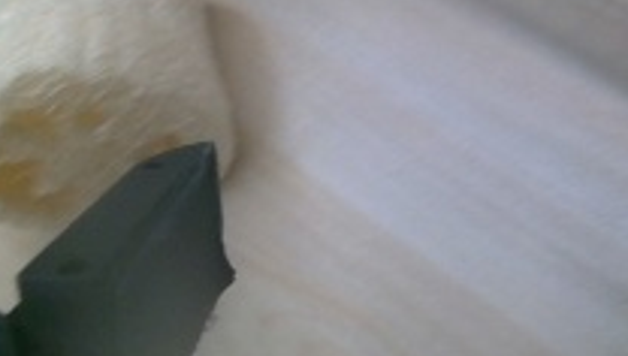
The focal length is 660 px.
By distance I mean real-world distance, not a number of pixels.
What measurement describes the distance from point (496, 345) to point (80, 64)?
0.355 ft

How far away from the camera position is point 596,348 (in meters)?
0.138

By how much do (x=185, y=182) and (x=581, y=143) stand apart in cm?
10.4

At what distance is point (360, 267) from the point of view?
0.543 feet

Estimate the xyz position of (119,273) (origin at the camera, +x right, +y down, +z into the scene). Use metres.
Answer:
(-0.019, 0.010, 0.071)

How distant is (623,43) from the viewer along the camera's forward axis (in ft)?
0.516

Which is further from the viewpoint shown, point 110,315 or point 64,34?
point 64,34

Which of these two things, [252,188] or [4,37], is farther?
[252,188]

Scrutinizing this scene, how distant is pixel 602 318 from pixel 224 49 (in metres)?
0.133

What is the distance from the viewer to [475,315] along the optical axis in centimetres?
15.0

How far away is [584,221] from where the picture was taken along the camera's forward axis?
147 mm

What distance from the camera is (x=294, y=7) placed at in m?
0.202

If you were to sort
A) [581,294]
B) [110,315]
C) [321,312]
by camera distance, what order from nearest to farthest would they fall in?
1. [110,315]
2. [581,294]
3. [321,312]

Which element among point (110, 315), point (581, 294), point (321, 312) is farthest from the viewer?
point (321, 312)

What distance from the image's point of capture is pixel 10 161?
0.510 ft

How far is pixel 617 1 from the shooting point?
0.161 m

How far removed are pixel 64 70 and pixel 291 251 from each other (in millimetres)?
70

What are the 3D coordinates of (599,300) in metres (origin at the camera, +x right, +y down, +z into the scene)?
(0.064, 0.027, 0.141)

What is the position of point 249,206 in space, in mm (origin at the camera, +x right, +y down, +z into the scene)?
(-17, 8, 184)

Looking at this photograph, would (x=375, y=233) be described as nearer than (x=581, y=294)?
No

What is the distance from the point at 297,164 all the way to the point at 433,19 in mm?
56

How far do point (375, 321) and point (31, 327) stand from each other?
0.101m

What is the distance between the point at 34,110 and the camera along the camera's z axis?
14.4cm
